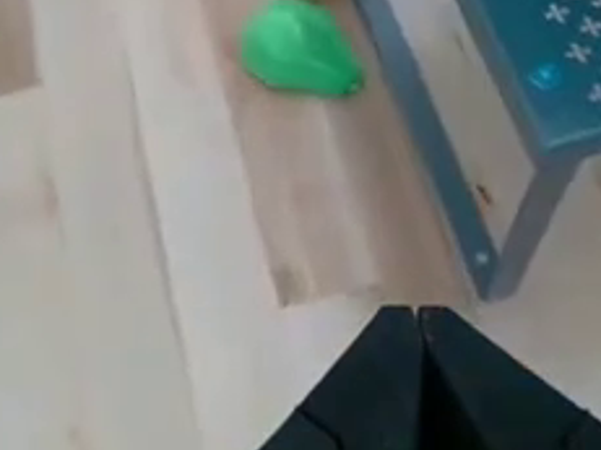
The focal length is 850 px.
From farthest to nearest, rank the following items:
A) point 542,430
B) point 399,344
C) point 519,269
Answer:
point 519,269
point 399,344
point 542,430

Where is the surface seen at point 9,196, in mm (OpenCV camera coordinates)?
(-134, -14, 397)

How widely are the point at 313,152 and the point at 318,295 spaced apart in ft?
0.237

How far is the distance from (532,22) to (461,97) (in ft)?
0.493

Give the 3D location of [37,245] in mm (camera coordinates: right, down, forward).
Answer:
(-117, 9, 385)

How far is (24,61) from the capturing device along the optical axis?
0.431m

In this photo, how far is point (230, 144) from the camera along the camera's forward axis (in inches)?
15.85

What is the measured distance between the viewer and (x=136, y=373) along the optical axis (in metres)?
0.356

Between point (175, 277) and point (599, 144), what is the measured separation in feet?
0.651

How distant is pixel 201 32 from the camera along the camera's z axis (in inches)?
17.07

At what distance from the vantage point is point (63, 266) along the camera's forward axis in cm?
38.0

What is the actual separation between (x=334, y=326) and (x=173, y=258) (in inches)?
3.08

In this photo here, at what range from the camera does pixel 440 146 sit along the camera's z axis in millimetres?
395

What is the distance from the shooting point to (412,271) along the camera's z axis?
369 millimetres

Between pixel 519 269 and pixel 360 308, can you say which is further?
pixel 360 308

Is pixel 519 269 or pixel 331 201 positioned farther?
pixel 331 201

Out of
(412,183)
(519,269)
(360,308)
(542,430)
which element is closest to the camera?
(542,430)

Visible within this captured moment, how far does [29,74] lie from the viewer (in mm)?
428

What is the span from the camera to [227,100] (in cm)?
41.4

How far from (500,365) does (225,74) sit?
35.2cm

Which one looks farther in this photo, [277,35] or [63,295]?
[277,35]

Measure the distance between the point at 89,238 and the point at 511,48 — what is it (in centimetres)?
21.5

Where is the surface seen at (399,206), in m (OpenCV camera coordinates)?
(0.046, -0.009, 0.384)
